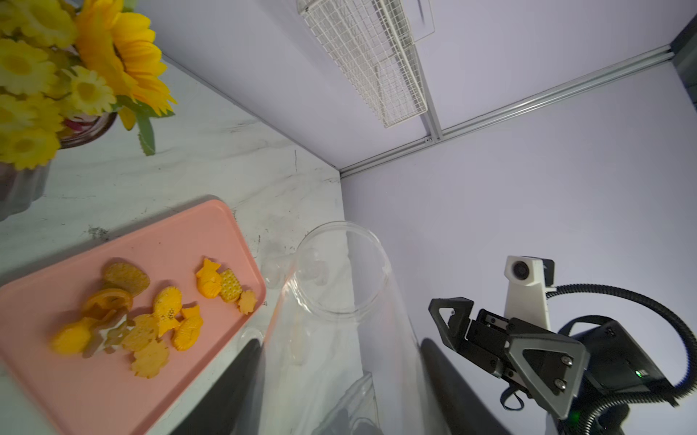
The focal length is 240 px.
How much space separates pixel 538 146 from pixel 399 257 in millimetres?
532

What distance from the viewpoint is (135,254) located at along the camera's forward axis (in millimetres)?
344

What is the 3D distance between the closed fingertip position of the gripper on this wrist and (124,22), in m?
0.23

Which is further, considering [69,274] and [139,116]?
[69,274]

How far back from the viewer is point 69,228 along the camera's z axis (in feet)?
0.97

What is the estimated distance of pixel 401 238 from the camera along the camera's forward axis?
89.5 cm

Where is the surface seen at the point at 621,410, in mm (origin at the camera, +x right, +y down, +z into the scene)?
(319, 210, 279)

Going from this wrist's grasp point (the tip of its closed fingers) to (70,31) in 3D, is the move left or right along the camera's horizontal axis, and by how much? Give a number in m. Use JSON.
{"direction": "left", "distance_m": 0.141}

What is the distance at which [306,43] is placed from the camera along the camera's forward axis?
49.0 cm

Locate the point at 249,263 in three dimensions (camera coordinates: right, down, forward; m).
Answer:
(-0.194, 0.095, 0.507)

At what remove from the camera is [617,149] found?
640mm

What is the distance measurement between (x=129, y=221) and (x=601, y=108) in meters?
1.10

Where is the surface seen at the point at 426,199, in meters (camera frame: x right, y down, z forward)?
(0.298, -0.052, 0.874)

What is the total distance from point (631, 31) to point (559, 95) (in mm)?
167

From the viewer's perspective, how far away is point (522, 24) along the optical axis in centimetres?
50.2

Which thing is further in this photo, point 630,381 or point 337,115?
point 337,115

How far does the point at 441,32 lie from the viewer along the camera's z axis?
495 mm

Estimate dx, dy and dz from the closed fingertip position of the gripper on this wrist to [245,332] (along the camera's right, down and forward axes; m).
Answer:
(-0.187, 0.163, 0.377)

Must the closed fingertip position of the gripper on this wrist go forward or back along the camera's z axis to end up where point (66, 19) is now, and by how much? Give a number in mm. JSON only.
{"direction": "forward", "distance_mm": 29}

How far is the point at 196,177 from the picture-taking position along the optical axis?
1.483 ft

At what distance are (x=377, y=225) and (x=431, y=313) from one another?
64.3cm

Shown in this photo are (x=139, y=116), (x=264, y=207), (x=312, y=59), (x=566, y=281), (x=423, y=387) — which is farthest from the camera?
(x=566, y=281)

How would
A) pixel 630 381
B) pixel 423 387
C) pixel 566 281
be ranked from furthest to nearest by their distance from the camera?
pixel 566 281 > pixel 630 381 > pixel 423 387

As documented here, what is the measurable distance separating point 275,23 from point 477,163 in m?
0.69

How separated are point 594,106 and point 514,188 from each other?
0.28 m

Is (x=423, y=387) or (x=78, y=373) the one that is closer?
(x=423, y=387)

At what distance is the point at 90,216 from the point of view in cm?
31.4
